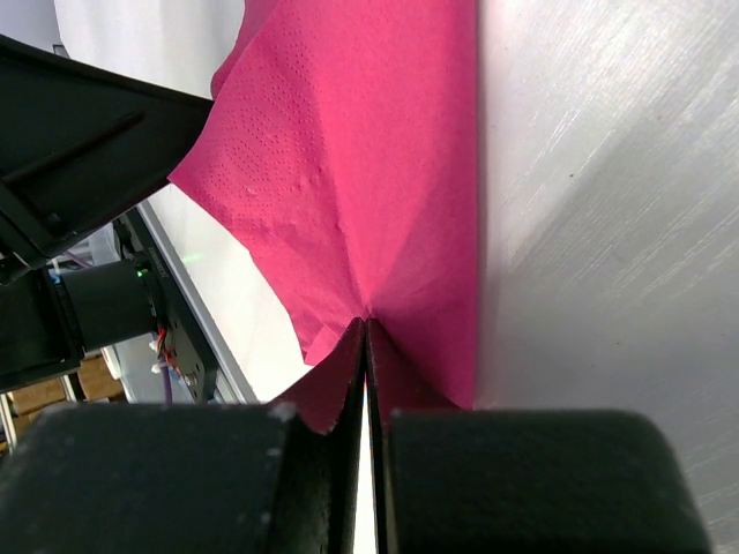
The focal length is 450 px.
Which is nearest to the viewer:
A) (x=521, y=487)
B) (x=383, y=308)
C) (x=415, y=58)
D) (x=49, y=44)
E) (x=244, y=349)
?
(x=521, y=487)

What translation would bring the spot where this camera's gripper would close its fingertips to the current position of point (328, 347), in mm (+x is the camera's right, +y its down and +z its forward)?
(-13, 9, 22)

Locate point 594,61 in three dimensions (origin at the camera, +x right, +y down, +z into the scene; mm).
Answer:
(40, -38, 80)

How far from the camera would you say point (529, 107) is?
3.63 inches

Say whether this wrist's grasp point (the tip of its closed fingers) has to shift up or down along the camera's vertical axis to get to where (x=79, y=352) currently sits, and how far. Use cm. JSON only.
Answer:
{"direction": "down", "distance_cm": 3.6}

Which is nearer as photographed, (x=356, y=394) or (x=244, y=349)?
(x=356, y=394)

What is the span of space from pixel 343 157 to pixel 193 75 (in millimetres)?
132

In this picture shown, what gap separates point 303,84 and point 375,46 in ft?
0.10

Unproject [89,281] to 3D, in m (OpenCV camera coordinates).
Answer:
(-0.206, 0.003, 0.328)

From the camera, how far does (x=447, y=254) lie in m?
0.12

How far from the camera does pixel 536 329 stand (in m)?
0.10

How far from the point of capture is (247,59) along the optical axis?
0.14 metres

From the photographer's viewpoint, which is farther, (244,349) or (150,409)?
(244,349)

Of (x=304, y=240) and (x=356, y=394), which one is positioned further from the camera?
(x=304, y=240)

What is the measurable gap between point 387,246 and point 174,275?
0.848ft

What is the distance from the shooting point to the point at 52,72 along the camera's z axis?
5.49 inches

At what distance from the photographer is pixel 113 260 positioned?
530 millimetres

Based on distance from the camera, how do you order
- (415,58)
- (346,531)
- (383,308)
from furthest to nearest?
(383,308) → (415,58) → (346,531)

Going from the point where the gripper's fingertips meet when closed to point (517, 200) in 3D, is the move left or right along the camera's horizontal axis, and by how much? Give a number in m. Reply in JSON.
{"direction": "right", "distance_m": 0.035}

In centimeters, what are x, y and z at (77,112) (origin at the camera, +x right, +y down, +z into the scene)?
(-9.4, -5.3, 14.4)

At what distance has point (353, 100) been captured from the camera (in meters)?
0.12

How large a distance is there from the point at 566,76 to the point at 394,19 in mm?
44

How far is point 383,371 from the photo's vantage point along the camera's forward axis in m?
0.10

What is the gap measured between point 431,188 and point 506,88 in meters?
0.03

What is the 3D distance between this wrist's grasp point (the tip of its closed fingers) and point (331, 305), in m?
0.02

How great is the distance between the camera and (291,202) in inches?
6.03
